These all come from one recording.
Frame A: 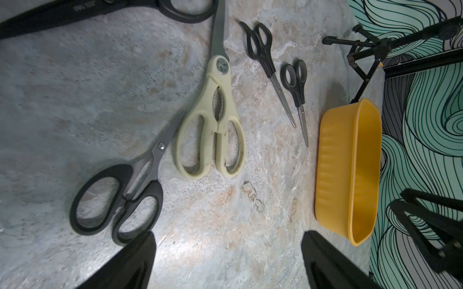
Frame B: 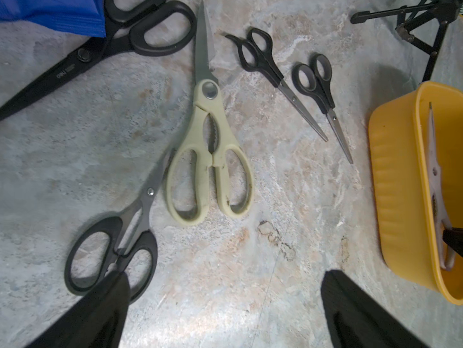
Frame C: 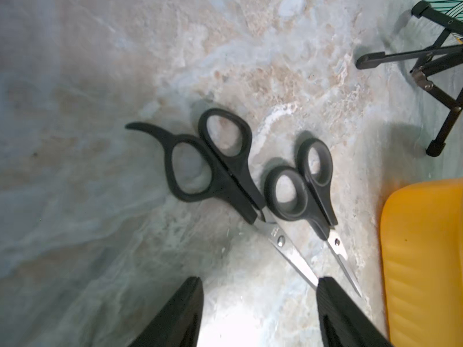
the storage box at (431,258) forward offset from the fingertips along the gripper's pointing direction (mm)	46
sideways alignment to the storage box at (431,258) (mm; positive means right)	134
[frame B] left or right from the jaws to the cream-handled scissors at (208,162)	left
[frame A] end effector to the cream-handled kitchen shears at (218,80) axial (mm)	116
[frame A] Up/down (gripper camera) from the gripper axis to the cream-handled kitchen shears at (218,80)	up
